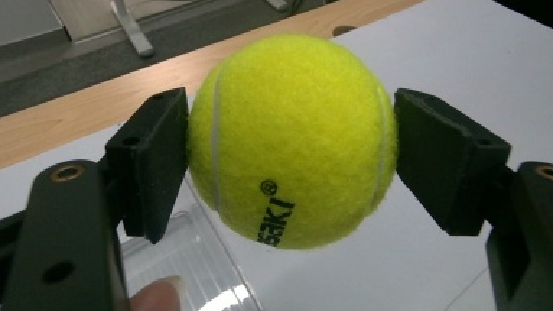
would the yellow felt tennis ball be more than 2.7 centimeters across yes
